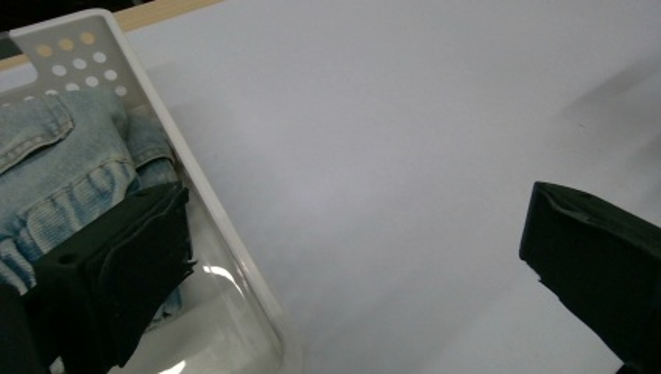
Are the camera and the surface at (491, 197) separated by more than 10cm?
yes
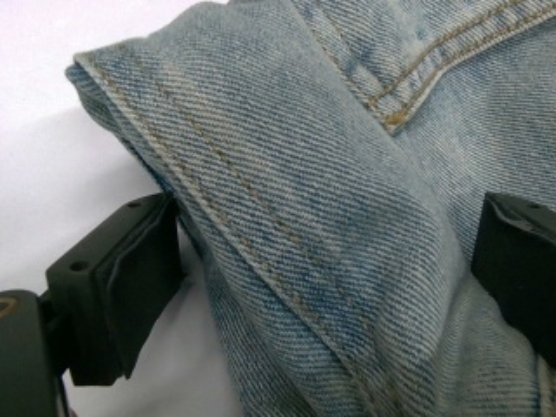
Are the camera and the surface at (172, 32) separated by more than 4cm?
yes
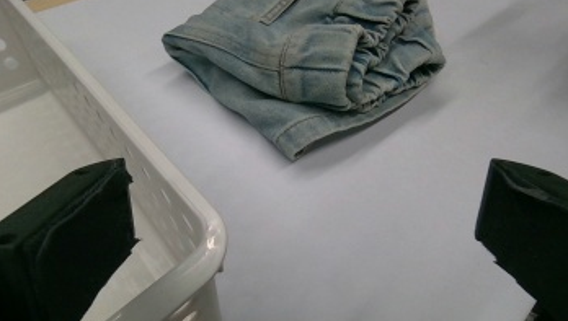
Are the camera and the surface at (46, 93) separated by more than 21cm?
yes
